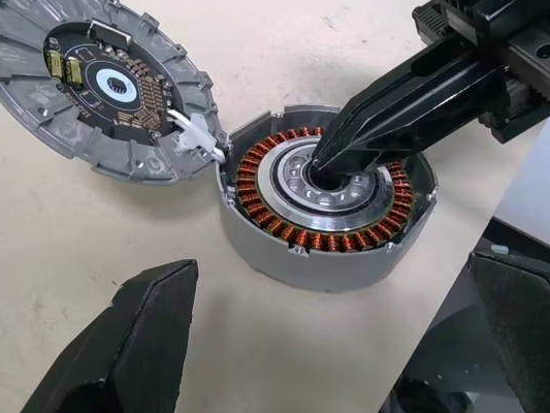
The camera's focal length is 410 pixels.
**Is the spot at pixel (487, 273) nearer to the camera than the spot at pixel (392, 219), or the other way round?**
The spot at pixel (487, 273).

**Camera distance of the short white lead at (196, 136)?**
Around 6 in.

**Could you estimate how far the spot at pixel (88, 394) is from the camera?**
Around 2 in.

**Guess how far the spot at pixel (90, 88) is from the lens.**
Around 5 in.

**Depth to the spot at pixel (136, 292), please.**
Around 3 in.

